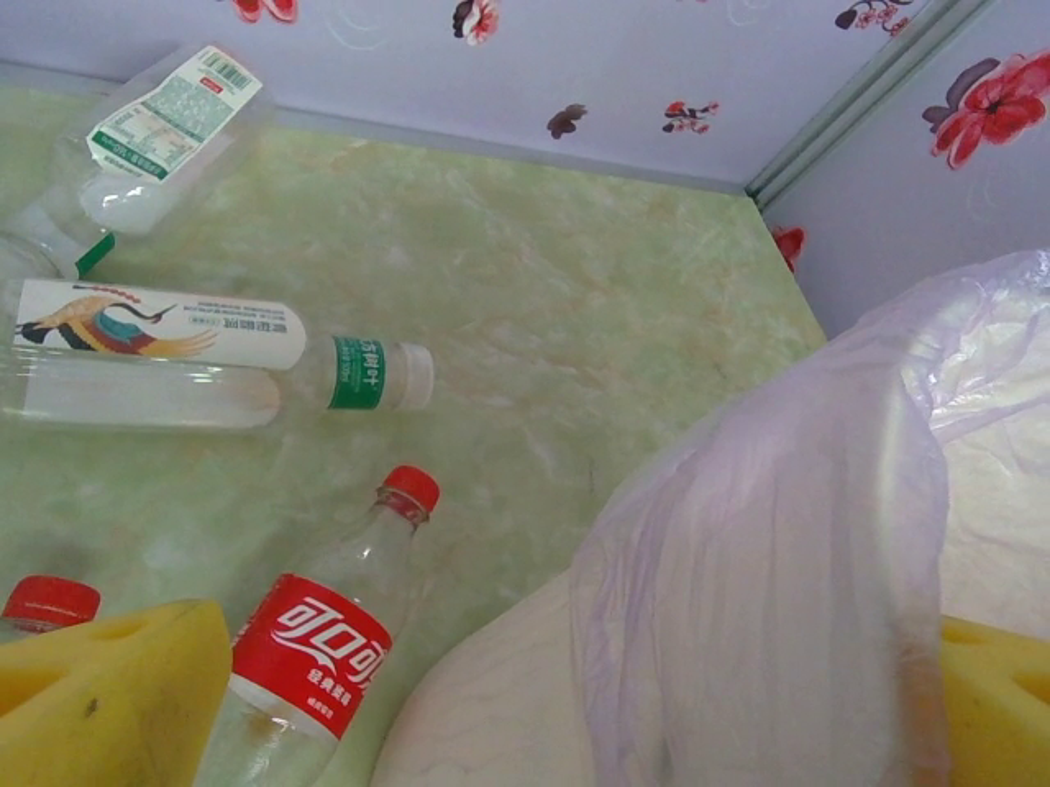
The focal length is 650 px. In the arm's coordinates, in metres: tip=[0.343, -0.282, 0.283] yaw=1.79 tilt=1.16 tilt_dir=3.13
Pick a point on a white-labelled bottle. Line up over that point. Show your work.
White-labelled bottle: pixel (156, 328)
Spot straight below the gripper: (275, 738)
Offset right in the picture ~ -0.093 m
Offset up in the picture ~ 0.157 m
Picture right, in the arm's axes = (cos(yaw), sin(yaw)) = (cos(1.79), sin(1.79)) = (-0.217, 0.976)
Picture up, in the arm's axes = (-sin(yaw), cos(yaw)) = (-0.976, -0.217)
Move = offset right * picture right + offset up * picture up = -0.093 * (-0.217, 0.976) + 0.157 * (-0.976, -0.217) = (-0.133, -0.125) m
Target = tip + move = (0.343, -0.282) + (-0.133, -0.125) = (0.210, -0.407) m
Length of the move = sqrt((-0.133)**2 + (-0.125)**2) = 0.183 m
Lined up before moving (within 0.02 m)? 0.183 >= 0.02, so no
